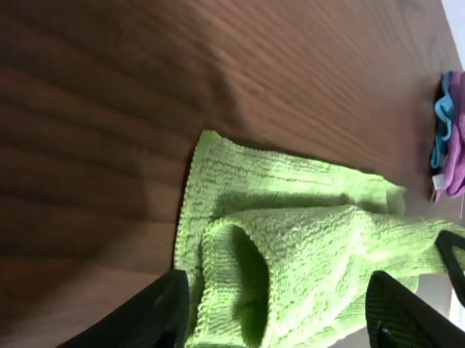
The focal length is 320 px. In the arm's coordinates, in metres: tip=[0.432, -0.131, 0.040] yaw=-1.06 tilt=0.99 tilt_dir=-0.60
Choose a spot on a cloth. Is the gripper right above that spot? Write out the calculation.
Cloth: at (293, 226)
Going straight down, the gripper lands at: (174, 254)
Gap right in the picture ≈ 0.043 m
Gap up in the picture ≈ 0.007 m
Picture right, in the arm's axes = (cos(yaw), sin(yaw)) = (cos(-1.06), sin(-1.06)) = (0.489, -0.872)
Picture up, in the arm's axes = (-sin(yaw), cos(yaw)) = (0.872, 0.489)
Move = gap right · picture right + gap up · picture up = 0.043 · (0.489, -0.872) + 0.007 · (0.872, 0.489) = (0.027, -0.034) m
New position = tip + move = (0.432, -0.131) + (0.027, -0.034) = (0.459, -0.165) m
Distance to move = √(0.027² + (-0.034)²) = 0.043 m
Lined up (within 0.02 m)? 0.043 ≥ 0.02, so no
